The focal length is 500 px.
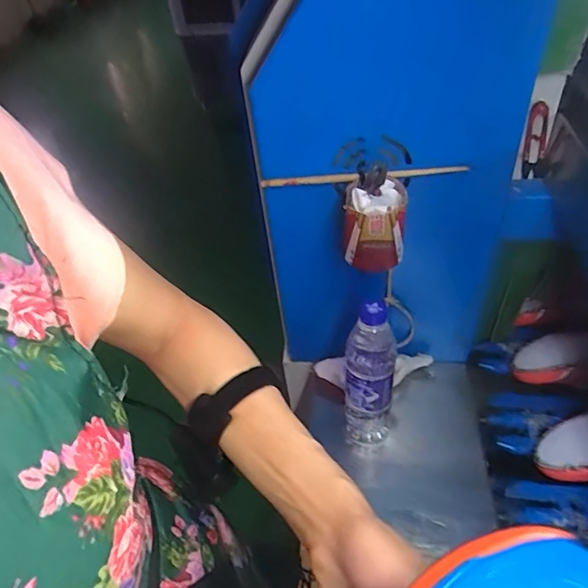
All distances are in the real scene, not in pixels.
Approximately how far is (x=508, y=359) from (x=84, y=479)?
2.360ft

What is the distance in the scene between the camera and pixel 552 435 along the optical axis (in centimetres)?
67.7

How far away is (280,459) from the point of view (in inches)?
14.15

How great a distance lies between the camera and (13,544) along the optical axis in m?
0.18

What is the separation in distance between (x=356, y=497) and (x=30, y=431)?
0.22 m

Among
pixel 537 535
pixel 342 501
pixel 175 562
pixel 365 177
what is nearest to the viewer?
pixel 537 535

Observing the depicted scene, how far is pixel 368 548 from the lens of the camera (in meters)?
0.30

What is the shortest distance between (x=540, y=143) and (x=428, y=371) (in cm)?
36.0

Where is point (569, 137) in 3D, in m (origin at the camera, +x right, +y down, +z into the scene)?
(0.290, -0.166, 0.525)

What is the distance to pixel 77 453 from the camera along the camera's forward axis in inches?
8.39

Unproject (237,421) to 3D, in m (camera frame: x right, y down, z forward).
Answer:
(-0.043, 0.097, 0.381)

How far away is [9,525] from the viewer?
18.1cm

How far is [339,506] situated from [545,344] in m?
0.56

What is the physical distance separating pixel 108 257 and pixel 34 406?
0.341ft

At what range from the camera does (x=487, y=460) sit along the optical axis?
705 millimetres

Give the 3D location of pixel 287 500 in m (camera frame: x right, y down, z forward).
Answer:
(-0.004, 0.145, 0.350)

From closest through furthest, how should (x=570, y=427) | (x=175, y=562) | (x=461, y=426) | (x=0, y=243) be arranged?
(x=0, y=243)
(x=175, y=562)
(x=570, y=427)
(x=461, y=426)

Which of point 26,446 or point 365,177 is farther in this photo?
point 365,177

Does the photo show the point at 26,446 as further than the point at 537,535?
No

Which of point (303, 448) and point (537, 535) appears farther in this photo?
point (303, 448)

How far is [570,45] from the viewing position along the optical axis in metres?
0.47

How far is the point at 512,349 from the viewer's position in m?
0.79

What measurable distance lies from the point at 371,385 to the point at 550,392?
314mm
